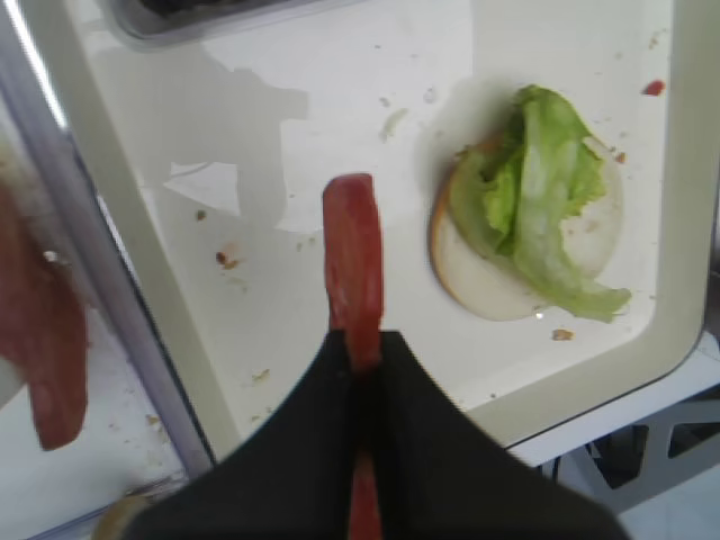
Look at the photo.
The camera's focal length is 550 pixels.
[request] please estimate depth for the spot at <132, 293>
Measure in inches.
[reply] 8.5 inches.
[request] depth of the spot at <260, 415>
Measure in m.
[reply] 0.257 metres.
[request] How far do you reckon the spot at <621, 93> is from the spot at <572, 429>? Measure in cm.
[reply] 20.0 centimetres.
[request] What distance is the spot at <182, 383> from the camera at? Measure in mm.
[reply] 238 millimetres.
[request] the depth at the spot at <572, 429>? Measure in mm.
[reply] 336 millimetres.
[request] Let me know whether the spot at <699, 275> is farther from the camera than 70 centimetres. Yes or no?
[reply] No.
